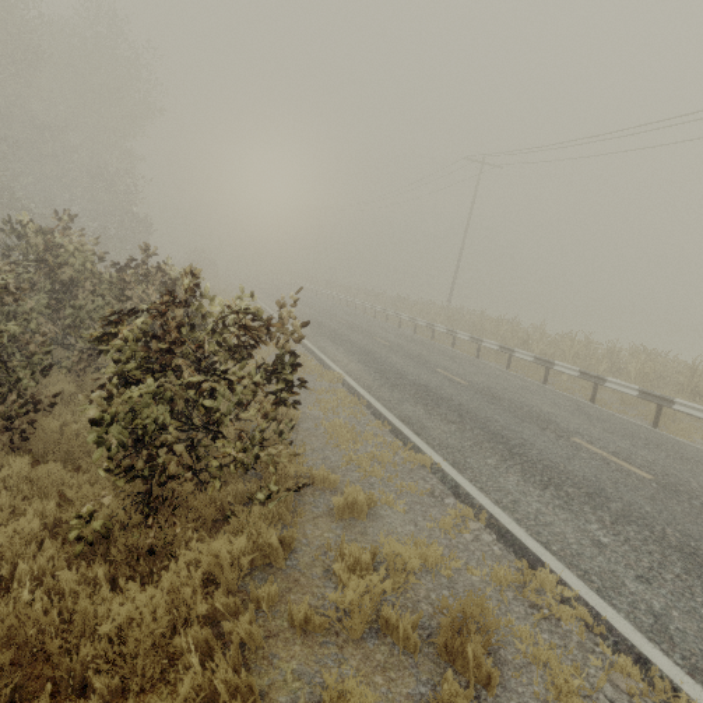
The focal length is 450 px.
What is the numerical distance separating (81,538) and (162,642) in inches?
64.1

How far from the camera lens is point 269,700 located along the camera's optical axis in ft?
11.4

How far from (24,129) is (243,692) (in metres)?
33.0

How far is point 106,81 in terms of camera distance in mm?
29445

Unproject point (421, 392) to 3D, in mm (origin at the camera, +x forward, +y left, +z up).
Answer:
(12233, -1825, -1068)

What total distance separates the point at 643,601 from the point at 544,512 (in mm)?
1675

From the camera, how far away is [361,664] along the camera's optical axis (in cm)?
391

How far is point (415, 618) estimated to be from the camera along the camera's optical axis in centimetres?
421

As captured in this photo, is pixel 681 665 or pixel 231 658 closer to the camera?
pixel 231 658

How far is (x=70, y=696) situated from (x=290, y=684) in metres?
1.68

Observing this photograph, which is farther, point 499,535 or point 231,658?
point 499,535

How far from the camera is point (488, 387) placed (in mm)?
13701

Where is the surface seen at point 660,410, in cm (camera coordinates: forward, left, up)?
(1275, -821, -155)

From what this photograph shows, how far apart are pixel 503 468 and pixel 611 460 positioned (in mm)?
2530

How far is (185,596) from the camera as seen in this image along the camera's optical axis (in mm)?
3876

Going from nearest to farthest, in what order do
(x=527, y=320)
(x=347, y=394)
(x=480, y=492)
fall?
(x=480, y=492) < (x=347, y=394) < (x=527, y=320)

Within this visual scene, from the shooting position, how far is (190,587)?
4.08 meters

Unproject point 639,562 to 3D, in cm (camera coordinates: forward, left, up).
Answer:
(576, -343, -252)

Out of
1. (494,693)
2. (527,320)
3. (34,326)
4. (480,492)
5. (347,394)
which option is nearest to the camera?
(494,693)

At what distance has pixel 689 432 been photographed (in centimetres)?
1283

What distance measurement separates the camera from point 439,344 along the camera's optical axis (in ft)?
72.6
